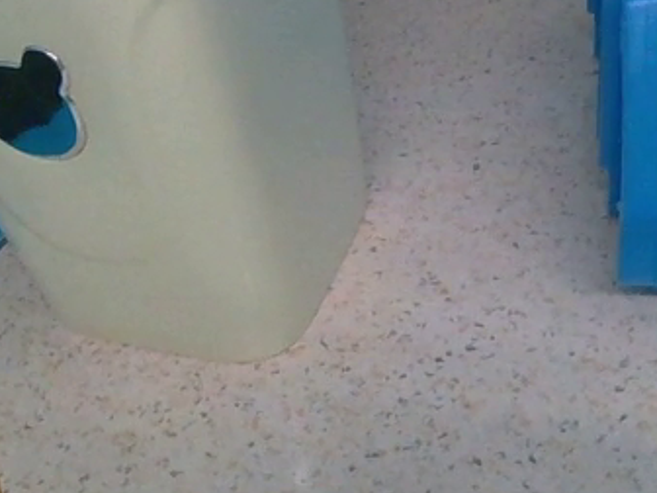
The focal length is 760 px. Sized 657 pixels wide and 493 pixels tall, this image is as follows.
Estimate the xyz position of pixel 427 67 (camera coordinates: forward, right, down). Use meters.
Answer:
(0.437, 0.058, -0.105)

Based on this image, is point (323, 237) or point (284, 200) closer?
point (284, 200)

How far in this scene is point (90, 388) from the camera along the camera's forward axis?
0.984 ft

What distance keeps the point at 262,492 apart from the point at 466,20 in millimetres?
333

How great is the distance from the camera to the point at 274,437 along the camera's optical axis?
267 mm

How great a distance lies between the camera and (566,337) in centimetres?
27.4

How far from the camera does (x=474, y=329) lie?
0.285 m

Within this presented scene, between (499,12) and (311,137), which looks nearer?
(311,137)

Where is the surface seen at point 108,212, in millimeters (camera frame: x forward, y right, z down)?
(258, -73, -12)

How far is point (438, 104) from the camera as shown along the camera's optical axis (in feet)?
1.332

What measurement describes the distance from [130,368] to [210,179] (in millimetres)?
102

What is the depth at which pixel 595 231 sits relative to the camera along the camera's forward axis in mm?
312

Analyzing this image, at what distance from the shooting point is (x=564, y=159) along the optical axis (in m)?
0.351

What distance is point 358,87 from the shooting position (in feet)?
1.430

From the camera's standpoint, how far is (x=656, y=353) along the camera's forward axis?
0.262 metres

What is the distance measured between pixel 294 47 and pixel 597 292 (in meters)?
0.145

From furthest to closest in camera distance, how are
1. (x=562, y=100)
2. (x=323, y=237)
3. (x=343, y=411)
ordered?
(x=562, y=100) > (x=323, y=237) > (x=343, y=411)

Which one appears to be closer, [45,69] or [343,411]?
[45,69]

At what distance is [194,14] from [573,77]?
25.9 centimetres

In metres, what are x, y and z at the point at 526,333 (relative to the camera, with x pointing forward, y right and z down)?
(0.279, 0.073, 0.032)

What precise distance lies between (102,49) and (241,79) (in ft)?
0.140

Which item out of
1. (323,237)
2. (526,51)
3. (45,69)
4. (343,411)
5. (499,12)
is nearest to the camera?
(45,69)

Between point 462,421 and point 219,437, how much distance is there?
0.277 ft
